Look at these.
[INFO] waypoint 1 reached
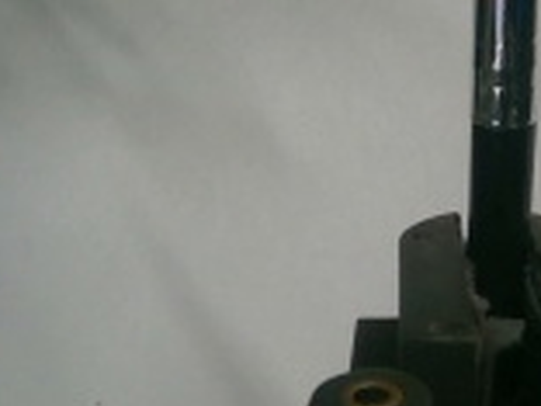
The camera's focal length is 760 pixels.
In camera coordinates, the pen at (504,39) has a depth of 0.085 metres.
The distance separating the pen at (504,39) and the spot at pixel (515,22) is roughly 0.002 metres.
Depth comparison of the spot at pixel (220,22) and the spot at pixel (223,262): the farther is the spot at pixel (220,22).
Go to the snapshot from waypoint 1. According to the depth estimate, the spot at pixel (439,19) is 0.287 metres from the camera.
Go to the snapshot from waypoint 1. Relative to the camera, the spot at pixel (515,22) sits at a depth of 0.085 metres.
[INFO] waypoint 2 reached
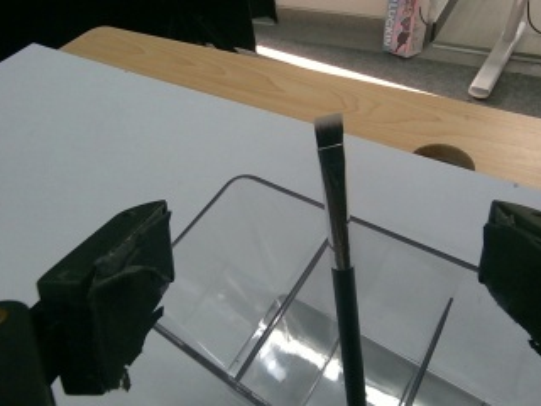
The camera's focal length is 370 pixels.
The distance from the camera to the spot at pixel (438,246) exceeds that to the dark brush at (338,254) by 0.101 metres.
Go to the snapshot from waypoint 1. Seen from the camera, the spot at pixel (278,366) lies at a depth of 0.214 metres.
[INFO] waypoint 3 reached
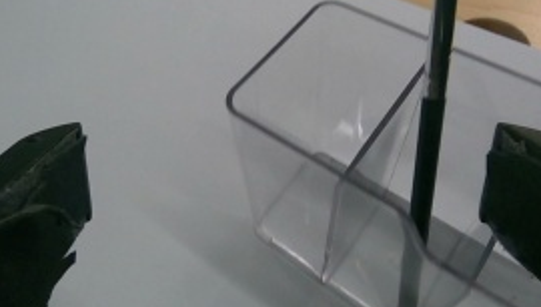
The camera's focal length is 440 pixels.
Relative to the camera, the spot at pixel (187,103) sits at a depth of 0.267 metres.
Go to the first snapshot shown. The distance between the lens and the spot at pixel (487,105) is 0.087 metres.
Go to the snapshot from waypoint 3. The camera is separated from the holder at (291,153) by 0.125 metres.
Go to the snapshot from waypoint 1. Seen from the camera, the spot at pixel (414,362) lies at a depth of 0.076 metres.
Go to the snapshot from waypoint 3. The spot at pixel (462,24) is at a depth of 0.287 metres.
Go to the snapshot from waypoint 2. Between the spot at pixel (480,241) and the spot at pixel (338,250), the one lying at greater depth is the spot at pixel (480,241).
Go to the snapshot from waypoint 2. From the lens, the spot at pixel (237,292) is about 0.207 metres away.
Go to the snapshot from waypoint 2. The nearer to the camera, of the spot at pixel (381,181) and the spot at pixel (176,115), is the spot at pixel (381,181).
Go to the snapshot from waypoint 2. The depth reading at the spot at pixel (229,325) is 0.206 metres.
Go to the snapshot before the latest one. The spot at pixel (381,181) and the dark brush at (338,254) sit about 0.152 metres from each other.
